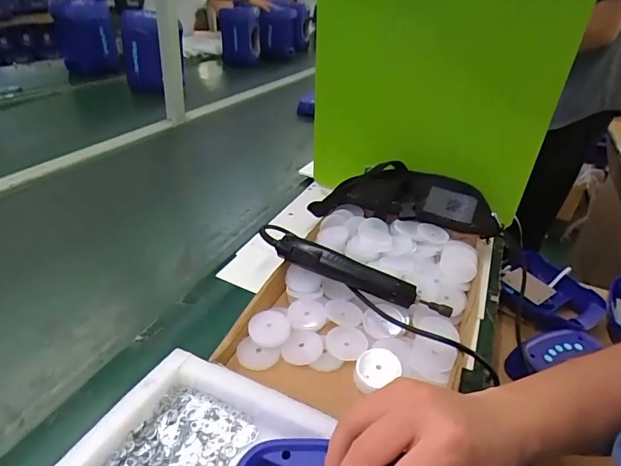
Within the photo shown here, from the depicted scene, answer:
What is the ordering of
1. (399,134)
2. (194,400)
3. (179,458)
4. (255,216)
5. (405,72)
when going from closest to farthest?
(179,458), (194,400), (405,72), (399,134), (255,216)

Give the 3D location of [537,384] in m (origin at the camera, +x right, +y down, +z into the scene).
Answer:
(0.192, 0.128, 0.341)

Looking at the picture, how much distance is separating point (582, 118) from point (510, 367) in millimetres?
824

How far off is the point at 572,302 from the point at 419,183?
0.371 m

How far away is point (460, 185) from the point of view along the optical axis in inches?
26.66

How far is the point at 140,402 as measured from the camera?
38.8 cm

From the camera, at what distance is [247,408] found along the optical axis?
395mm

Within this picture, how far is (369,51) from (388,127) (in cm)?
23.0

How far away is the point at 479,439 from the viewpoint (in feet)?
0.829

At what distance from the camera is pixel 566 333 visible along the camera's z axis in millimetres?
645

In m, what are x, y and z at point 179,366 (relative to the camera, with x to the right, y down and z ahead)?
(-0.134, 0.136, 0.411)

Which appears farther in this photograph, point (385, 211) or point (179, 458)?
point (385, 211)

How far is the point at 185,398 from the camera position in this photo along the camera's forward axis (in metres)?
0.405

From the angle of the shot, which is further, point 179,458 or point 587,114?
point 587,114

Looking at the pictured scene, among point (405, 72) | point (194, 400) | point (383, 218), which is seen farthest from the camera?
point (383, 218)

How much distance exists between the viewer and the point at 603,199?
1542 millimetres

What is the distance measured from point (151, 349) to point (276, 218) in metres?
0.343

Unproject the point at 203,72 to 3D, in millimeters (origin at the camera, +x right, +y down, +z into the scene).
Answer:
(-502, -752, 1893)

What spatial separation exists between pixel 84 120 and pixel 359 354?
1319 millimetres

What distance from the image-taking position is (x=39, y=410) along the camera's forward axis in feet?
1.338

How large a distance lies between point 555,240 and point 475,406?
2064 mm

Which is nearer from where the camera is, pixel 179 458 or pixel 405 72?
pixel 179 458

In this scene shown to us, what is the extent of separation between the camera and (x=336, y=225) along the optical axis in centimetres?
66.4
